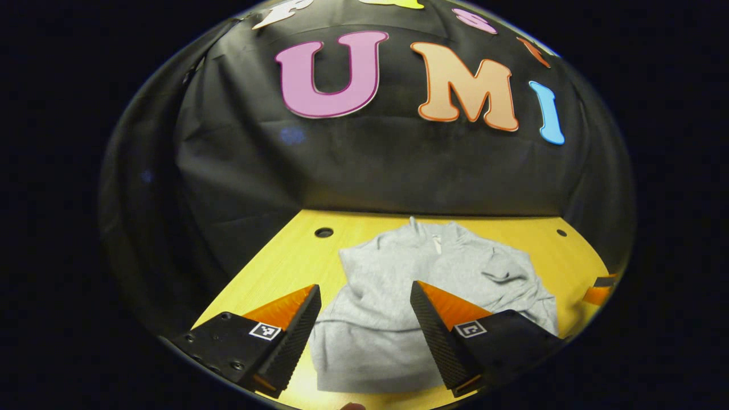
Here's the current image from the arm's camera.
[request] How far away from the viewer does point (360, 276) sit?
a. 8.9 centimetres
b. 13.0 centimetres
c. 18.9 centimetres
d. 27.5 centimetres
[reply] d
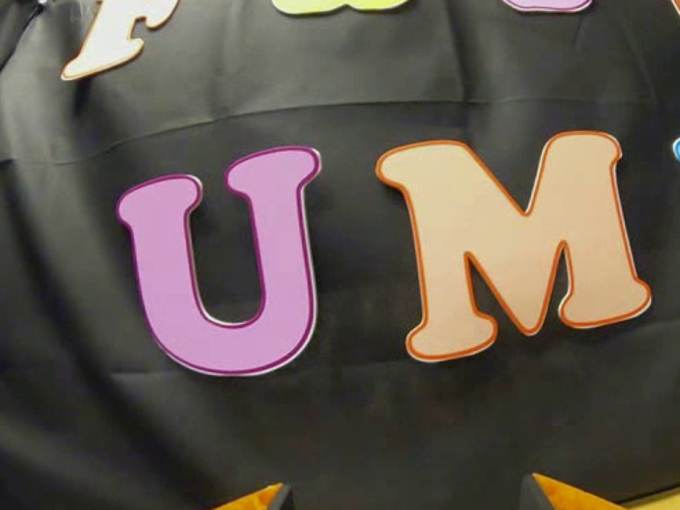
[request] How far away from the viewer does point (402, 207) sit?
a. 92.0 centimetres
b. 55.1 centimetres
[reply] b
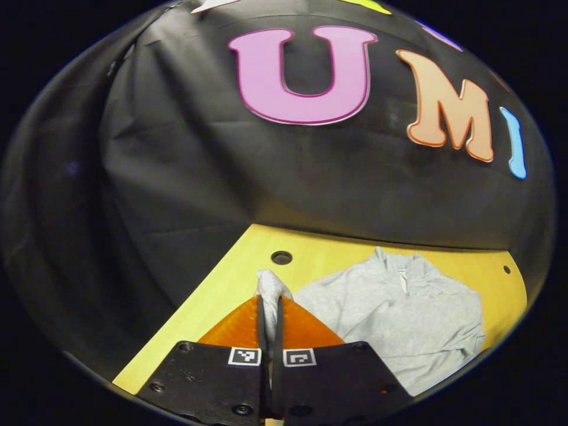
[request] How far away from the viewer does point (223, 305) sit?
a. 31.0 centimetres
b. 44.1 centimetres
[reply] a
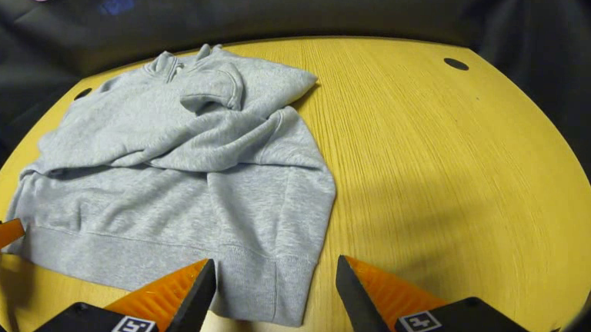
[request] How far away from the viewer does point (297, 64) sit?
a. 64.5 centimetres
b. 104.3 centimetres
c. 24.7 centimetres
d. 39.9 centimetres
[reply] d
